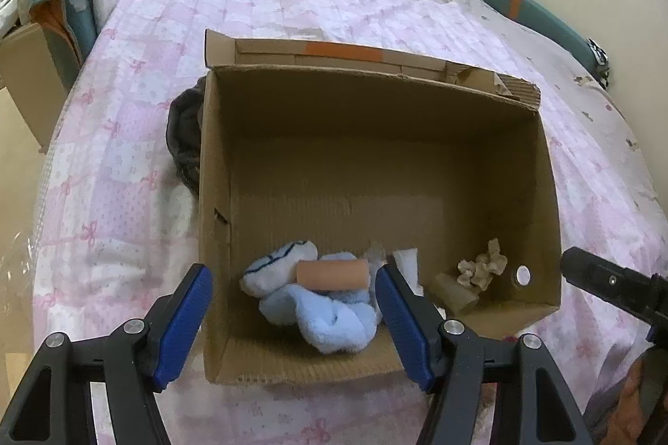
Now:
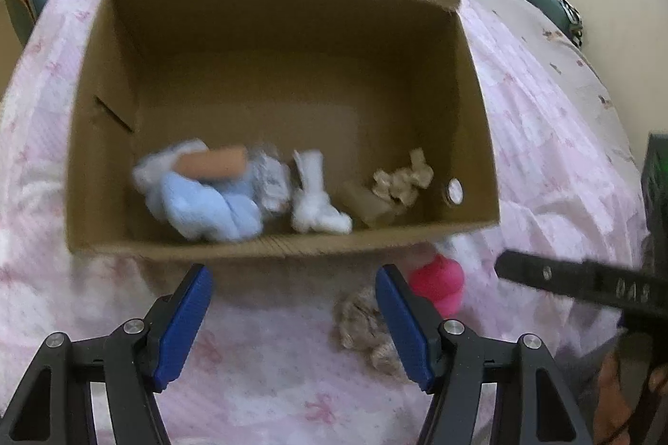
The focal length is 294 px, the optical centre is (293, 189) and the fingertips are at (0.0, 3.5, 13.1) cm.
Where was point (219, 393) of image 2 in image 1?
out of view
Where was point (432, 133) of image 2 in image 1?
[501, 217]
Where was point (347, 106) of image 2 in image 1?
[434, 196]
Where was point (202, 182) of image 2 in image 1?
[330, 296]
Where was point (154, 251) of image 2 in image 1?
[288, 368]
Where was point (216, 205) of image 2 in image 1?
[352, 323]
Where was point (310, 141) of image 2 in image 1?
[405, 235]
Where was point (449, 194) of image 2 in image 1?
[517, 278]
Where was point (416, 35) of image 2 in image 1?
[499, 129]
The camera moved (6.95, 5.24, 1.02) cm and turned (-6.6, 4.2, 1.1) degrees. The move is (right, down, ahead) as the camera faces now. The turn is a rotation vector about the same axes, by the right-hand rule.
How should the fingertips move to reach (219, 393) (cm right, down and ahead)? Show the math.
In image 1: out of view, so can't triangulate
Estimated depth ~ 16.3 cm
Right of the camera ~ -5.1 cm
Down from the camera ~ 14.2 cm
Offset = (right, down, depth) - fingertips = (-5.1, 14.2, 16.3) - (0.0, 3.5, 13.1) = (-5.1, 10.7, 3.2) cm
Would the fingertips close on that exact spot? no
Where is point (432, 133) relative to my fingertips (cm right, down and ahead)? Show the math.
In image 1: (501, 217)
Lens distortion: too large to triangulate
Estimated depth ~ 24.9 cm
Right of the camera ~ 13.0 cm
Down from the camera ~ -5.2 cm
Offset = (right, down, depth) - fingertips = (13.0, -5.2, 24.9) - (0.0, 3.5, 13.1) = (13.0, -8.7, 11.8) cm
Would the fingertips close on that exact spot? no
